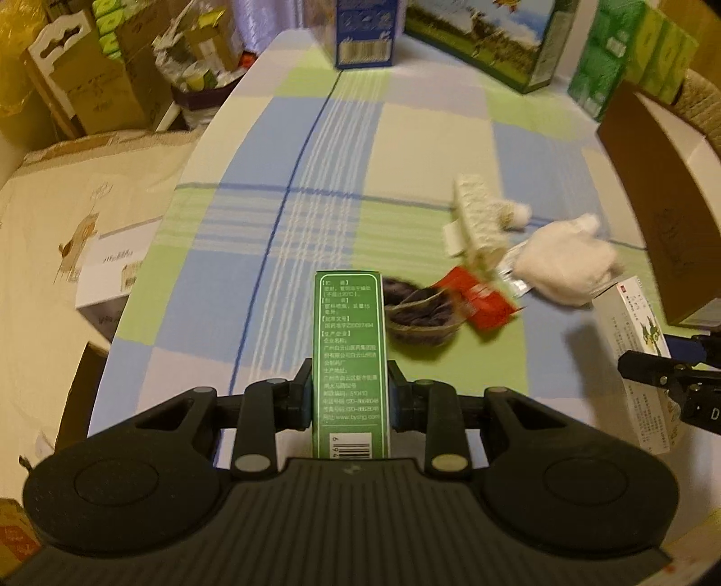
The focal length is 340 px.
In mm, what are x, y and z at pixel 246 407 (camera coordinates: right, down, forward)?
(-29, 33, 85)

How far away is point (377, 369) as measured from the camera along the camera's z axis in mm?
128

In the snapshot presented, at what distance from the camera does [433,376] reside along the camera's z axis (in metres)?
0.234

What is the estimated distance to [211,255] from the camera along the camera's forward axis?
0.915 feet

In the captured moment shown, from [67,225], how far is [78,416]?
596mm

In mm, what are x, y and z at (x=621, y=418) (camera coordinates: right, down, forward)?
(240, 118, 210)

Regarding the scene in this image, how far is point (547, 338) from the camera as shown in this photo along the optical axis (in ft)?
0.818

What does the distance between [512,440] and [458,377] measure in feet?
0.581

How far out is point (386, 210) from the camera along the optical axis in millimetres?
308

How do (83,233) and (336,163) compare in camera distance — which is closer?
(336,163)

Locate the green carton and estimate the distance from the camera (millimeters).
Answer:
[350, 356], 130 millimeters

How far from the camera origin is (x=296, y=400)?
10.6 centimetres

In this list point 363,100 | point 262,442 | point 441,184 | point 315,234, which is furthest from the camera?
point 363,100

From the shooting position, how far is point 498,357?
9.50 inches

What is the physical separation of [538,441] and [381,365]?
0.074m

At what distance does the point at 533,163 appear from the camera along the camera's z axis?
13.87 inches

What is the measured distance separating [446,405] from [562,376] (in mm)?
210

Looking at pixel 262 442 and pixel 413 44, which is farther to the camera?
pixel 413 44
